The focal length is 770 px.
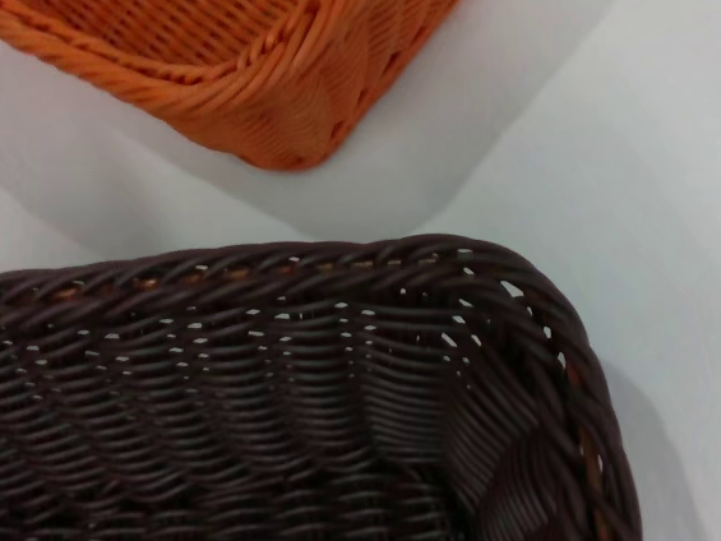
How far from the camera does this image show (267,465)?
0.254 m

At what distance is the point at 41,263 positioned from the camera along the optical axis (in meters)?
0.319

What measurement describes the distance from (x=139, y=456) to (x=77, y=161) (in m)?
0.148

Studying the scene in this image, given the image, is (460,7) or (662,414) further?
(460,7)

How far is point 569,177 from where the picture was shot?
0.301 meters

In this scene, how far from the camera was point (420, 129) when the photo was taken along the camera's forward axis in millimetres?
321

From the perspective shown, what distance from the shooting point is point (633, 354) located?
267 millimetres

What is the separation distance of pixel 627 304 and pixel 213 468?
154mm

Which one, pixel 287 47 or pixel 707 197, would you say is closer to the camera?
pixel 287 47

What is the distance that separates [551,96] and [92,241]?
0.197m

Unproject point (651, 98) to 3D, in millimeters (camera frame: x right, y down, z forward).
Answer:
(116, -69, 310)

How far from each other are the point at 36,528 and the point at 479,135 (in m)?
0.220

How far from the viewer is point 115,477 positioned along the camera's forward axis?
257mm

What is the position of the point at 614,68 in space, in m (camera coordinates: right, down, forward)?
(0.104, -0.083, 0.319)

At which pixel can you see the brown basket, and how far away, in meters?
(277, 421), 0.242 meters

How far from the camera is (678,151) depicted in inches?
11.76

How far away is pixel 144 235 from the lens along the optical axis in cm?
31.8

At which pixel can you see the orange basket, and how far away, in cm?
(277,89), 22.5 cm
